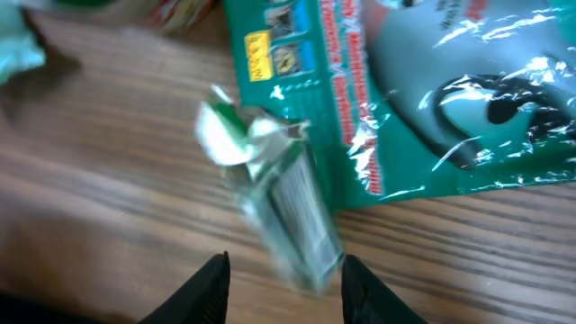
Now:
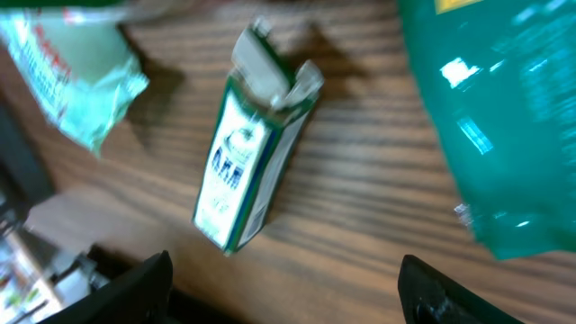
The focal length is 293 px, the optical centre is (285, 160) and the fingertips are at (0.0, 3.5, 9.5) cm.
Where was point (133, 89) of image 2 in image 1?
[27, 61]
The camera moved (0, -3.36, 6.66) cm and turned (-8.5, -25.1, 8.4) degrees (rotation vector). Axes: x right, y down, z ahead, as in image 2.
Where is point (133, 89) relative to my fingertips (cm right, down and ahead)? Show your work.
Match in image 1: (27, 61)
Lens distortion: small
Without the rotation = (27, 61) rotated by (8.5, 25.1, -8.4) degrees = (182, 63)
Shift in x = 182 - 133 = 49 px
Pixels from centre = 182 - 285 = -103 px
Depth = (focal length * move right - pixels from centre * move ahead) / shift = (293 * 0 - (-103) * 6.66) / 49 = (0 - (-685.98)) / 49 = 685.98 / 49 = 14.0 cm
Right of the camera = (x - centre x) * depth / focal length = (133 - 285) * 14.0 / 293 = -7.3 cm
Down from the camera = (y - centre y) * depth / focal length = (89 - 160) * 14.0 / 293 = -3.4 cm
Offset = (right, down, depth) - fingertips = (-7.3, -3.4, 14.0) - (0.0, 3.5, 9.5) = (-7.3, -6.9, 4.5) cm
Between the fingers? no
